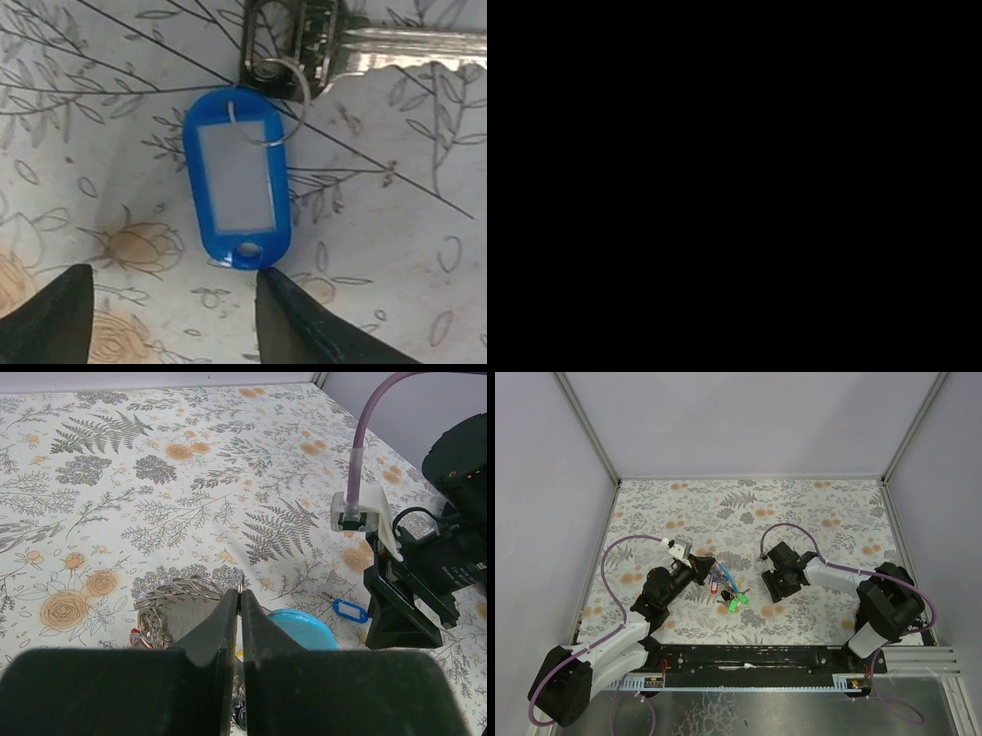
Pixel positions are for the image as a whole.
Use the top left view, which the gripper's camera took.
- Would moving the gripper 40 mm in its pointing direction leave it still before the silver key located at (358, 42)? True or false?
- false
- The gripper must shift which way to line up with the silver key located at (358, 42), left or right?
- right
